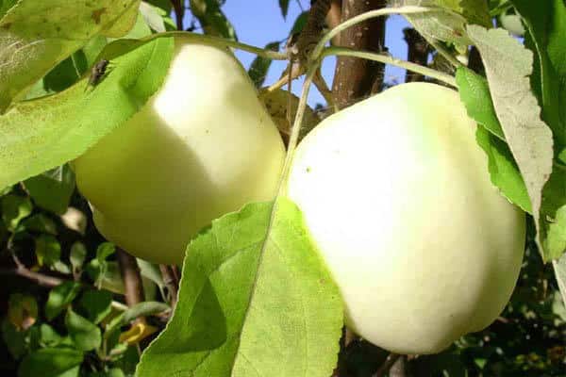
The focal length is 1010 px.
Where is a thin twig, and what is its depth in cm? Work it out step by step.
Position in the image: (392, 62)
Edge pixels: (326, 48), (455, 79)
Span in the image = √((455 − 326)² + (79 − 48)²) = 133 px
Actual span ≈ 4.3 cm
Depth = focal length × actual span / span in the image = 1010 × 4.3 / 133 = 32.7 cm
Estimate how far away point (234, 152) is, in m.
0.32
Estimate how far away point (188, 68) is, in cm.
32.6
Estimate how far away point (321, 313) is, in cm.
30.8
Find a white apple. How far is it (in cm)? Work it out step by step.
Position in the image: (408, 219)
Edge pixels: (365, 100), (454, 339)
Span in the image = √((454 − 365)² + (339 − 100)²) = 255 px
Actual span ≈ 7.8 cm
Depth = focal length × actual span / span in the image = 1010 × 7.8 / 255 = 30.9 cm
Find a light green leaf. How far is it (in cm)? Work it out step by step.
Position in the image: (517, 110)
Edge pixels: (494, 29), (549, 255)
Span in the image = √((549 − 494)² + (255 − 29)²) = 233 px
Actual span ≈ 6.5 cm
Depth = focal length × actual span / span in the image = 1010 × 6.5 / 233 = 28.2 cm
